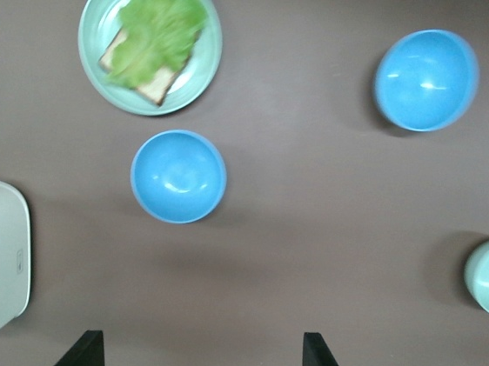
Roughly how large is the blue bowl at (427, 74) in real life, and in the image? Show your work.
True size: about 13.9 cm
Opposite edges: (375, 80), (478, 80)
Size in pixels = 478 - 375 = 103 px
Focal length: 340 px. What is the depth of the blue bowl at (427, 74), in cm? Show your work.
Distance from the camera = focal length * true size / size in pixels = 340 * 13.9 / 103 = 45.9 cm
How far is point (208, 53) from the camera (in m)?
0.49
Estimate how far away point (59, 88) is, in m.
0.51
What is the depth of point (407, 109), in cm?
51.2
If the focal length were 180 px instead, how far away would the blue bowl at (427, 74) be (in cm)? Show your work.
Distance from the camera = focal length * true size / size in pixels = 180 * 13.9 / 103 = 24.3 cm
